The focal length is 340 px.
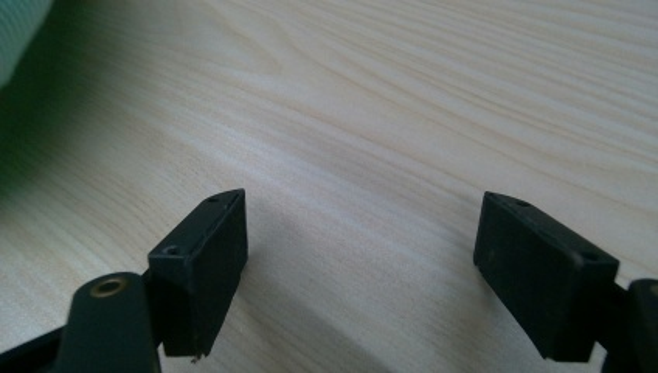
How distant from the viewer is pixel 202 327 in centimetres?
6.2

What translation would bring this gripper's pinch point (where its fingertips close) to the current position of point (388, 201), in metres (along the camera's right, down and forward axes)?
(0.012, -0.001, 0.003)

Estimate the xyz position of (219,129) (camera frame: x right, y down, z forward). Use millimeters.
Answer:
(-42, -22, 131)

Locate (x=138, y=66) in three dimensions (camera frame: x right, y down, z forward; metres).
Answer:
(-0.084, -0.053, 0.149)

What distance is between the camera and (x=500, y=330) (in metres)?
0.095

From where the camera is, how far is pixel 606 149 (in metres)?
0.126

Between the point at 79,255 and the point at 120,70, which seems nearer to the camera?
the point at 79,255

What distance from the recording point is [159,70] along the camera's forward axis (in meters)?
0.147

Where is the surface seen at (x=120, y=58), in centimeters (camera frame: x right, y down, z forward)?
(-9.4, -5.8, 15.1)

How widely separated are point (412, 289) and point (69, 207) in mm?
117

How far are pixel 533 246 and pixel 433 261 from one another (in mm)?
37

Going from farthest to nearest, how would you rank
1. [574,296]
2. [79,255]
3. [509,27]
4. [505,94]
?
1. [509,27]
2. [505,94]
3. [79,255]
4. [574,296]

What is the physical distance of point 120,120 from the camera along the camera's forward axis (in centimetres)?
13.4

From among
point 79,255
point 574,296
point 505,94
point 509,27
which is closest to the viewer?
point 574,296

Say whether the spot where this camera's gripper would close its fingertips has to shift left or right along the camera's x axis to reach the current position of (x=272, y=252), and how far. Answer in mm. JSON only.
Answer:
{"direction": "left", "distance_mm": 27}

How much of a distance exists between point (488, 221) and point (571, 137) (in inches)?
2.86

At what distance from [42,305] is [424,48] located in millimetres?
171

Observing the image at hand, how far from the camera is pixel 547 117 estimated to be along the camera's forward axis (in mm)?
134

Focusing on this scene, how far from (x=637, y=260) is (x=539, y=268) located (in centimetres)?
6.3

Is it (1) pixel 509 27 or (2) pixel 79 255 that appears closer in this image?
(2) pixel 79 255

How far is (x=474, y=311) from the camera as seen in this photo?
0.098 metres

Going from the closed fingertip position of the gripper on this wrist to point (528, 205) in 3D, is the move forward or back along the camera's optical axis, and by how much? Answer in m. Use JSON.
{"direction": "back", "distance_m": 0.030}

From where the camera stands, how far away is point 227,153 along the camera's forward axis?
0.126 meters

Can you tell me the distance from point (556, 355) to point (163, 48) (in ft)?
0.583

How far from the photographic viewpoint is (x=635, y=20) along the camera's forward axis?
0.163m

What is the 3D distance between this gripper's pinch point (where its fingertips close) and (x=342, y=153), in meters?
0.023

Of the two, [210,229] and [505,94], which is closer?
[210,229]
